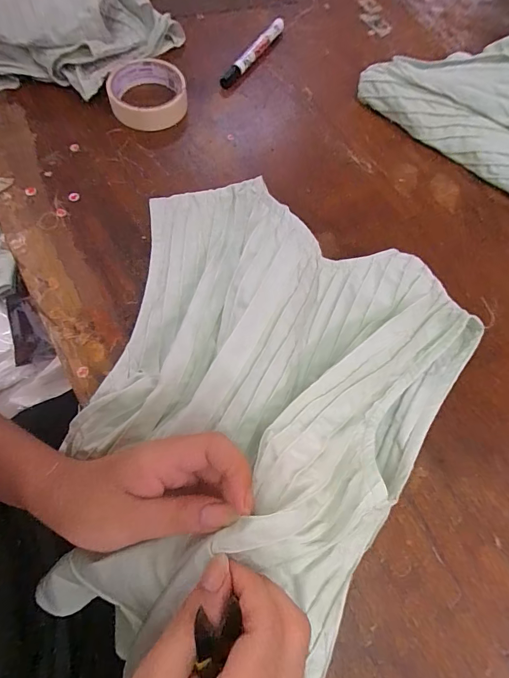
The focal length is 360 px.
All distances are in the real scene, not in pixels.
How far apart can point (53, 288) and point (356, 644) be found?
15.00 inches

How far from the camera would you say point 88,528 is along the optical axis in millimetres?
195

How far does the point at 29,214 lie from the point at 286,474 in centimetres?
36.1

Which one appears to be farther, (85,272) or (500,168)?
(500,168)

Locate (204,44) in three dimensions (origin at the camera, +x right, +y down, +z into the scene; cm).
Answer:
(-7.2, -40.7, 51.4)

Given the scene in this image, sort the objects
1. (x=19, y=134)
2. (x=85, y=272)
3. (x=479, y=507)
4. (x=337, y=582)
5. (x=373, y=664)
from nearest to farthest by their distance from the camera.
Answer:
(x=337, y=582) → (x=373, y=664) → (x=479, y=507) → (x=85, y=272) → (x=19, y=134)

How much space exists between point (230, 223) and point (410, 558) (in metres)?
0.330

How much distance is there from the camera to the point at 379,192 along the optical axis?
423 millimetres

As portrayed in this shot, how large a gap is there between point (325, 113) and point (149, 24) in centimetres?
25.8

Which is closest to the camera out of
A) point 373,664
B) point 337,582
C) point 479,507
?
point 337,582

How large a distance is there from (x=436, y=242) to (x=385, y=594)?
1.104ft

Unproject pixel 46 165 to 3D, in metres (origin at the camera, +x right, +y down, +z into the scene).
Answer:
(-0.232, -0.191, 0.397)

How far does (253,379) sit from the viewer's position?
0.289 metres

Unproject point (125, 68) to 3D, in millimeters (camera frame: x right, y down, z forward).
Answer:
(-155, -321, 435)

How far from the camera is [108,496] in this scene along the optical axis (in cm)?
19.7

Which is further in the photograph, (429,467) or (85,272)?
(85,272)

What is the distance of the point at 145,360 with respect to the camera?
31.1 cm

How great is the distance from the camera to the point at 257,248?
1.071ft

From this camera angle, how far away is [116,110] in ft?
1.391

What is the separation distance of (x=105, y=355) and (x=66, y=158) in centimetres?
24.7

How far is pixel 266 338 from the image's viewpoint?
0.296m

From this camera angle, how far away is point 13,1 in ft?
1.273

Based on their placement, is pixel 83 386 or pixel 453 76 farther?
pixel 453 76
